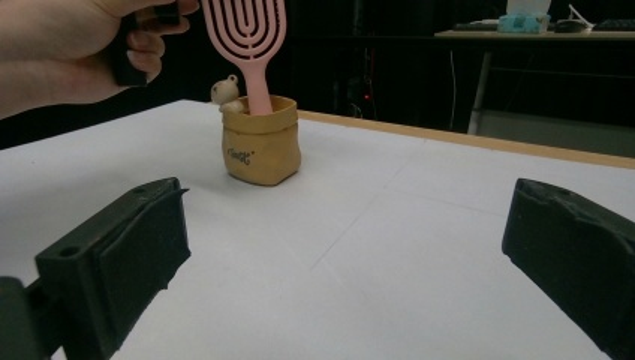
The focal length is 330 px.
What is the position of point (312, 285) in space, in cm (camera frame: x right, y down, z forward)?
(-0.3, 6.9, 21.3)

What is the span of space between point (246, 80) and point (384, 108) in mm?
1601

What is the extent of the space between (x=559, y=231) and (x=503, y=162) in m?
0.33

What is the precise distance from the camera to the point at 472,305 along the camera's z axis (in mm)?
193

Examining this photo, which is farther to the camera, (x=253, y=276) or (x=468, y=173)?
(x=468, y=173)

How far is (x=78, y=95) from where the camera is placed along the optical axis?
0.27 m

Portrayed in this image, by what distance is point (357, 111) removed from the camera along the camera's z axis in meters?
2.01

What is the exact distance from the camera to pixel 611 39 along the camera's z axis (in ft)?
2.74

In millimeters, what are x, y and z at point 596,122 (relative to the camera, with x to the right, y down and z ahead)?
(1152, -237, 1330)

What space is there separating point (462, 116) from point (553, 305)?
1.59 metres

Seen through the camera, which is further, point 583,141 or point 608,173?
point 583,141

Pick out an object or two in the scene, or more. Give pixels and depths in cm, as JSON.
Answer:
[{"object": "brush", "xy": [244, 29], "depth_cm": 29.7}, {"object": "pot", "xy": [262, 141], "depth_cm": 31.2}]

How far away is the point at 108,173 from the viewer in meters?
0.38

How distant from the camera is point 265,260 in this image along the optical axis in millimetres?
236

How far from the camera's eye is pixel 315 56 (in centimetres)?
157.4

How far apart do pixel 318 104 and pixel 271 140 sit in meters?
1.44

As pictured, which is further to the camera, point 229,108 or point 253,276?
point 229,108

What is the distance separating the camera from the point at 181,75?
1.24 m
